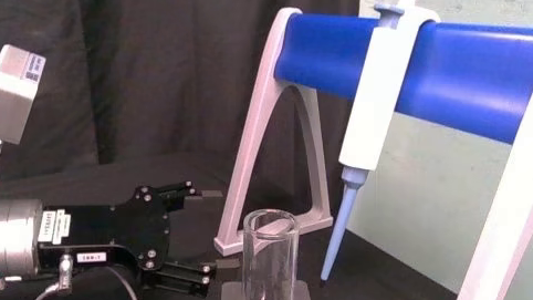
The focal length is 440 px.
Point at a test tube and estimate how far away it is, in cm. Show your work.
Location: (270, 237)
Edges: (243, 296), (292, 296)
Size in the image = 292 - 243 = 49 px
True size ~ 1.6 cm
Distance from the camera = focal length * true size / size in the image = 440 * 1.6 / 49 = 14.4 cm
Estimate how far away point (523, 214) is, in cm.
24.3
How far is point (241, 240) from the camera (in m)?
0.532
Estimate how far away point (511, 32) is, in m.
0.266
